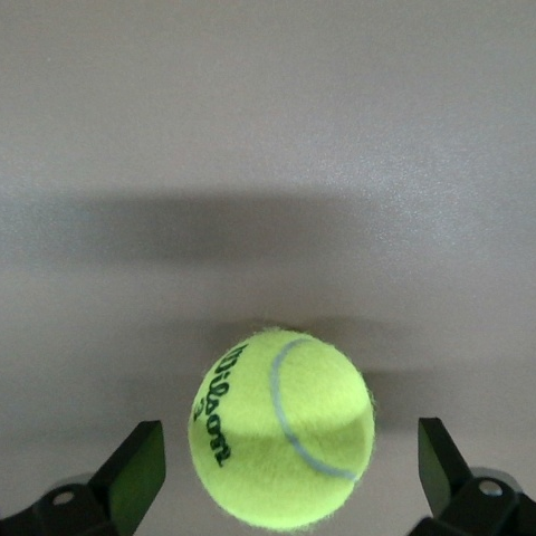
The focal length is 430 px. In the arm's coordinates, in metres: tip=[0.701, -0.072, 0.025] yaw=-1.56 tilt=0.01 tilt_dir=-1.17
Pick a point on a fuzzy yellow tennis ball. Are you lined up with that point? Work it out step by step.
Fuzzy yellow tennis ball: pixel (280, 423)
Spot straight below the gripper: (291, 427)
Offset right in the picture ≈ -0.001 m
Offset up in the picture ≈ 0.014 m
Picture right, in the arm's axes = (cos(yaw), sin(yaw)) = (cos(-1.56), sin(-1.56)) = (0.011, -1.000)
Picture up, in the arm's axes = (-sin(yaw), cos(yaw)) = (1.000, 0.011)
Move = offset right * picture right + offset up * picture up = -0.001 * (0.011, -1.000) + 0.014 * (1.000, 0.011) = (0.014, 0.001) m
Target = tip + move = (0.701, -0.072) + (0.014, 0.001) = (0.715, -0.071) m
Distance to move = sqrt(0.014^2 + 0.001^2) = 0.014 m
Lined up (within 0.02 m)? 0.014 < 0.02, so yes
